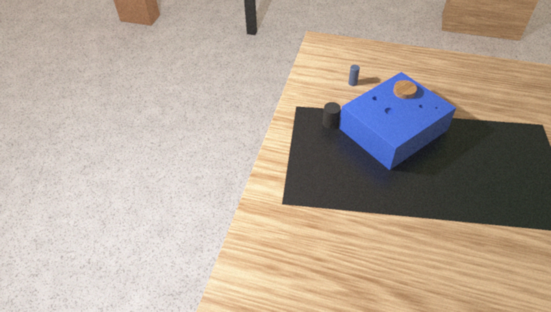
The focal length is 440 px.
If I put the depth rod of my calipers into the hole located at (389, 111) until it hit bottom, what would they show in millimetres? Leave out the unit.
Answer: 5
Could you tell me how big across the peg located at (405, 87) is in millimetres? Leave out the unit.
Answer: 40
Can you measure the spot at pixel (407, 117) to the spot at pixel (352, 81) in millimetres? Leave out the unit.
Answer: 173
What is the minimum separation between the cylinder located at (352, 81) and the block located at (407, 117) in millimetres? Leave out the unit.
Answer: 68
